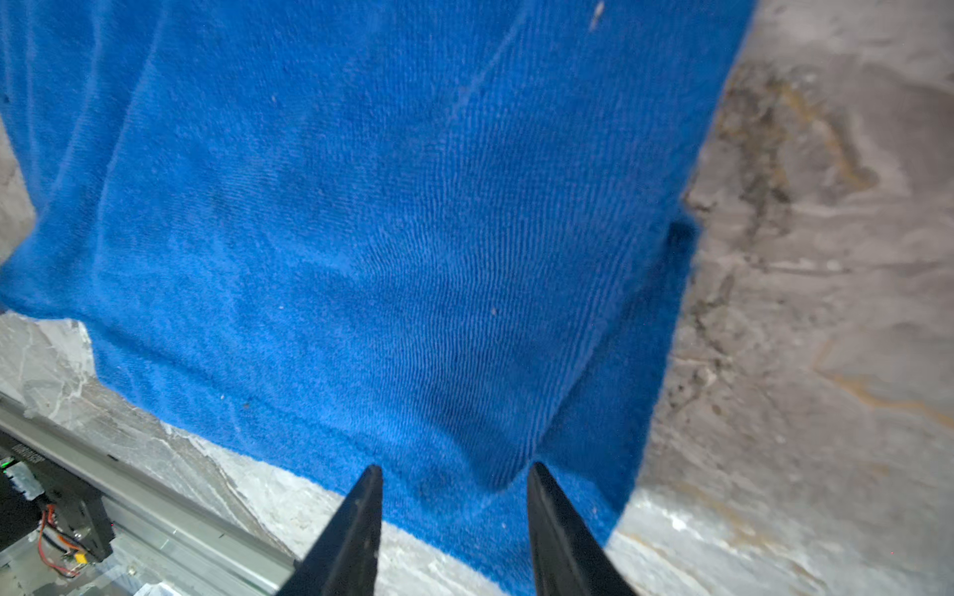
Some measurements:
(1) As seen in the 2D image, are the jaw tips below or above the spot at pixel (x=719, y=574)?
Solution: above
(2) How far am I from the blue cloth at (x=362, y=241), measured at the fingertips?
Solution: 6.9 cm
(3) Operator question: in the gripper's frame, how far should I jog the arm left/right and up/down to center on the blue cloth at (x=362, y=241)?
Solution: left by 2.5 cm; up by 5.7 cm
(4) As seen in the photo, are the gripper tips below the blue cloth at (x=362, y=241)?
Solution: yes
